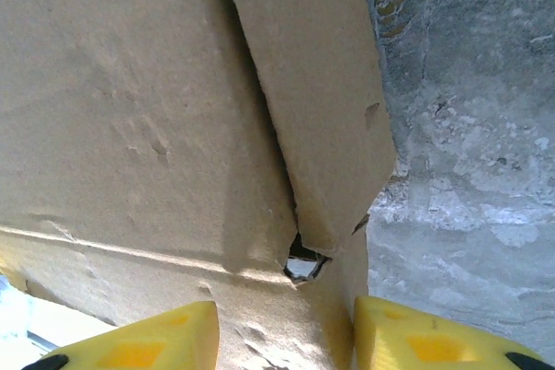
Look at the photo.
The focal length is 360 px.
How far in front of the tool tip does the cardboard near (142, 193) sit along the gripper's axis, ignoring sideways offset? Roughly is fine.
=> 1 centimetre
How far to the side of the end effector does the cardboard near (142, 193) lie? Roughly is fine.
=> 4 centimetres to the left
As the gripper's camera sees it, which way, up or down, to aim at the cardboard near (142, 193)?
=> Up
